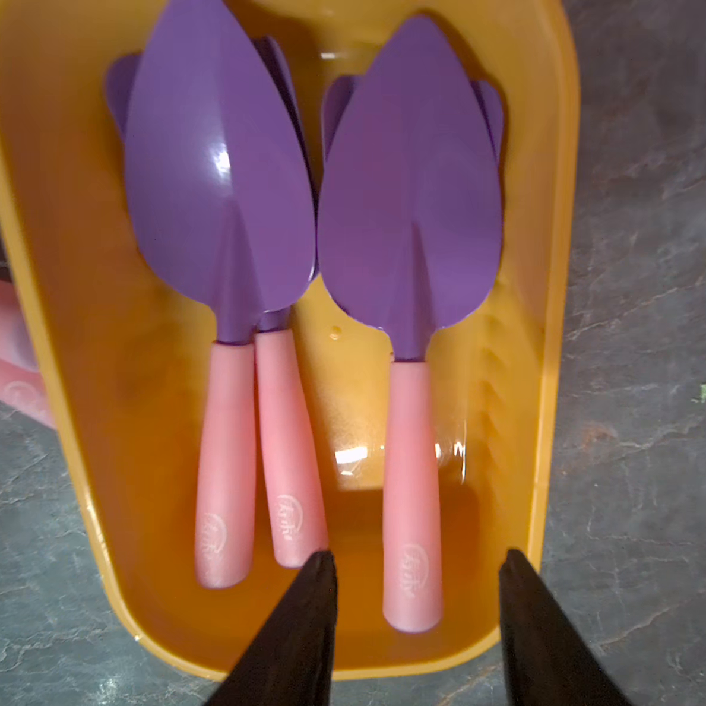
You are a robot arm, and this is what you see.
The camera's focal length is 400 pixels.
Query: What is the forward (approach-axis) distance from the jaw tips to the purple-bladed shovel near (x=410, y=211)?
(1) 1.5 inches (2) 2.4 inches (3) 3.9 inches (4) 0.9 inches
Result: 3
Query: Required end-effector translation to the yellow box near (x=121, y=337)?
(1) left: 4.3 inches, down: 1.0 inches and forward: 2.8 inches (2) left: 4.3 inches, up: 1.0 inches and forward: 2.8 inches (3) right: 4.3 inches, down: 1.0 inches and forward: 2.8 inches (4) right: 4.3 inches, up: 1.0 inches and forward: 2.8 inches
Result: 2
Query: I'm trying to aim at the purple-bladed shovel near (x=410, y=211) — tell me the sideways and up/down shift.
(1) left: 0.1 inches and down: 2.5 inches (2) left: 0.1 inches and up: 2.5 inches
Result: 2
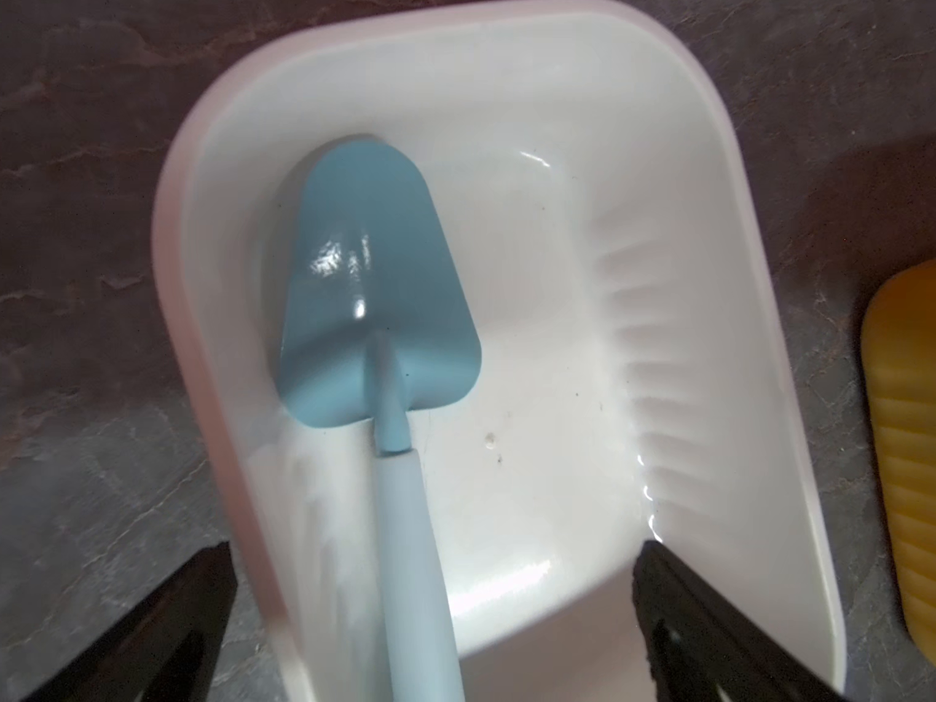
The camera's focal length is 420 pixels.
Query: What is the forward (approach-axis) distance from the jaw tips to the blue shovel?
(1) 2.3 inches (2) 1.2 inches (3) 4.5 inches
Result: 1
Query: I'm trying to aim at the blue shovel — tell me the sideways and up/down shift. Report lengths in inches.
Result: left: 0.7 inches and up: 0.7 inches
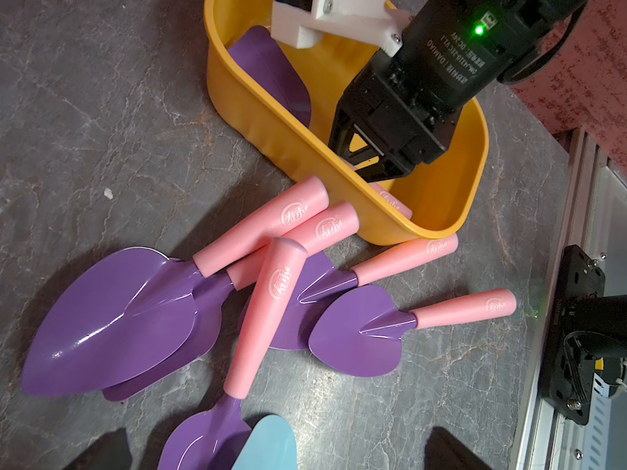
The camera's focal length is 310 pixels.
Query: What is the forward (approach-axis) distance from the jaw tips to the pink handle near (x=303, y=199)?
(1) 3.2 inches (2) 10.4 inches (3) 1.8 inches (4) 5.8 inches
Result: 4
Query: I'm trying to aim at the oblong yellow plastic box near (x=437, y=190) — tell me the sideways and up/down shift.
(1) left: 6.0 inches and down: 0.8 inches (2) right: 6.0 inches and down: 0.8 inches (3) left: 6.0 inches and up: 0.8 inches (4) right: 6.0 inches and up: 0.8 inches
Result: 4
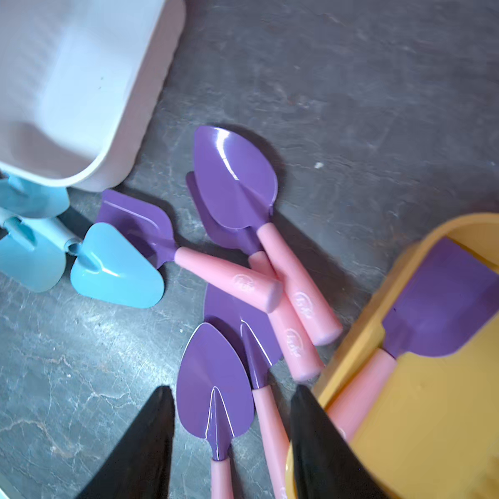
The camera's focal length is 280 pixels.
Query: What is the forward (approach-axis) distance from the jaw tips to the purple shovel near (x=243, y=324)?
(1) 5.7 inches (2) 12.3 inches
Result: 1
